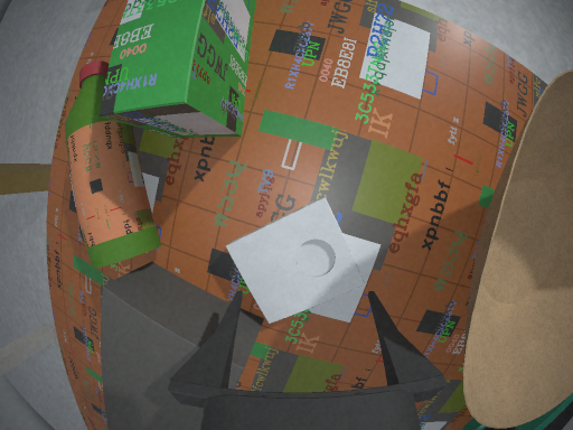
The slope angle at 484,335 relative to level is 51 degrees.
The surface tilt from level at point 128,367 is 0 degrees.
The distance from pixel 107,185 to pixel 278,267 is 125 mm.
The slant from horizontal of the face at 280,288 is 0 degrees.
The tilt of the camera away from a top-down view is 9 degrees.
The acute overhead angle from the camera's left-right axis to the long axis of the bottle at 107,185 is 74 degrees.
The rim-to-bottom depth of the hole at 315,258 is 3 mm.
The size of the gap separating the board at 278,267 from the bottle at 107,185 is 51 mm.
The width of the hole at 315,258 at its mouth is 25 mm.
